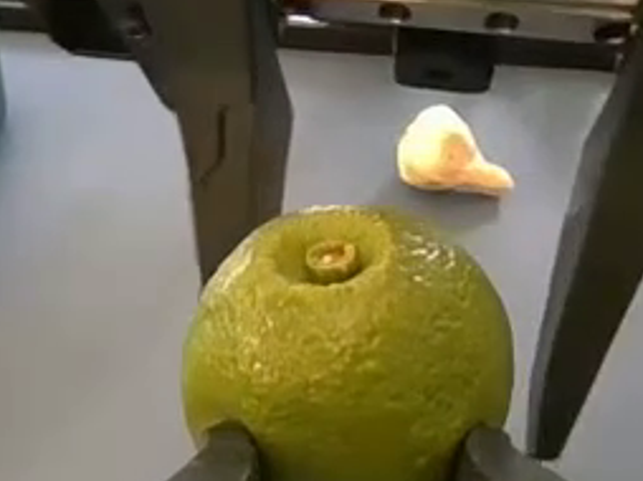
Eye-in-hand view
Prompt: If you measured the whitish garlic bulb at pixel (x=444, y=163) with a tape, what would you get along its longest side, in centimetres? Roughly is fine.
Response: roughly 5 centimeters

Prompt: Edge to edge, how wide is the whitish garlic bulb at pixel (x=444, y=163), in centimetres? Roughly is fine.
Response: roughly 4 centimeters

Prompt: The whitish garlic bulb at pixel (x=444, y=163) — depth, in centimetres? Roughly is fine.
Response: roughly 44 centimeters

